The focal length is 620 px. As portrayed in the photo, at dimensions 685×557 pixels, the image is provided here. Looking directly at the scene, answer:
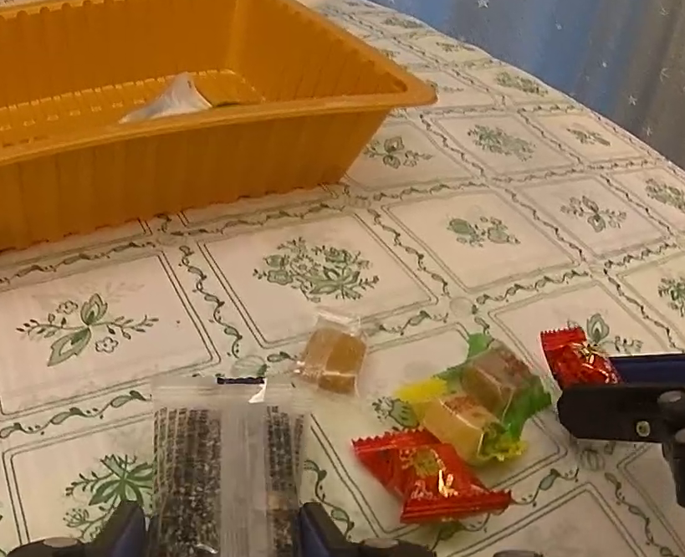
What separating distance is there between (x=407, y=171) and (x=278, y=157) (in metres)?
0.10

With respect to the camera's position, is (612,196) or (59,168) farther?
(612,196)

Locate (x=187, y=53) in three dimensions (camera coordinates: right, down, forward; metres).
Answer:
(-0.103, -0.162, 0.414)

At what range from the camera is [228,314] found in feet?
0.81

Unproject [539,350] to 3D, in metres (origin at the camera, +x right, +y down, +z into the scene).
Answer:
(0.086, 0.029, 0.259)

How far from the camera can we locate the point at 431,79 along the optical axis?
0.50 m

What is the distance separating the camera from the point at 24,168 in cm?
22.0

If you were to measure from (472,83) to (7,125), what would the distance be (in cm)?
36.6

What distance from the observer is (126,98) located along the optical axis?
38.5 centimetres

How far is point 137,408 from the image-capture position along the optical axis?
7.95 inches

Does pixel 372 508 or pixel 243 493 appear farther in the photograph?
pixel 372 508

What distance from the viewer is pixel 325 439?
0.673 ft

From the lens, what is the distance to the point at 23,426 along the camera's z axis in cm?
18.6

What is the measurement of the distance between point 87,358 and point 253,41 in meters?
0.28

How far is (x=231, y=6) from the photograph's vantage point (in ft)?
1.36

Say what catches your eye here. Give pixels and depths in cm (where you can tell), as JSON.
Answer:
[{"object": "clear-wrapped brown cube", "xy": [332, 358]}, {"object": "orange tray", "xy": [105, 186], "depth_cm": 25.3}]

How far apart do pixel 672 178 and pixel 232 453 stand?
17.29 inches

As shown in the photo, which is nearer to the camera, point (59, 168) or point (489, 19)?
point (59, 168)
